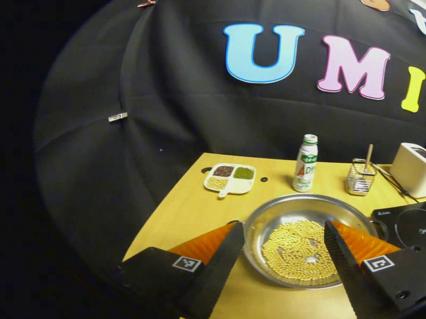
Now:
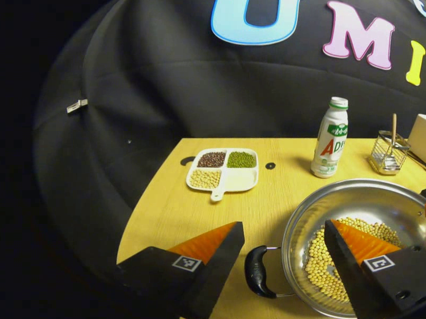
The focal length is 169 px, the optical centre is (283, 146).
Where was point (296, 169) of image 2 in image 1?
[282, 183]
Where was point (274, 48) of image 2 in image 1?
[276, 85]
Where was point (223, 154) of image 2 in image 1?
[232, 168]
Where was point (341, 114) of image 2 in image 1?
[311, 148]
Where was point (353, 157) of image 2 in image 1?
[332, 178]
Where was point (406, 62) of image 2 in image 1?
[402, 89]
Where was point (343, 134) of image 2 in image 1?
[313, 161]
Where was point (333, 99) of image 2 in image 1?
[306, 137]
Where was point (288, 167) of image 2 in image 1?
[276, 181]
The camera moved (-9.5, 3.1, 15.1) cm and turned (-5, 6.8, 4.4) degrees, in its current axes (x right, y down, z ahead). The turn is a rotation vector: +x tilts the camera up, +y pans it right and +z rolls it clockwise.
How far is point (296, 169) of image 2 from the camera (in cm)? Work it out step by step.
Same point in image 1: (282, 183)
Lens distortion: too large to triangulate
Depth ≈ 41.0 cm
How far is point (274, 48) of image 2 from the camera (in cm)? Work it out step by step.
Same point in image 1: (276, 85)
Lens distortion: too large to triangulate
Depth ≈ 45.1 cm
